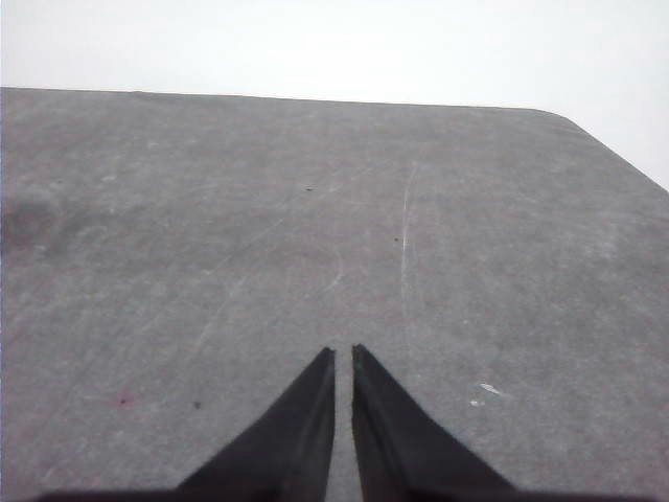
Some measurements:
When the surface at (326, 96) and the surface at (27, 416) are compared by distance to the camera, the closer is the surface at (27, 416).
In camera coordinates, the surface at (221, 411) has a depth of 239 mm.
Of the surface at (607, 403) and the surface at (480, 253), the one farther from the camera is the surface at (480, 253).
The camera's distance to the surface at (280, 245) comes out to 367 mm.
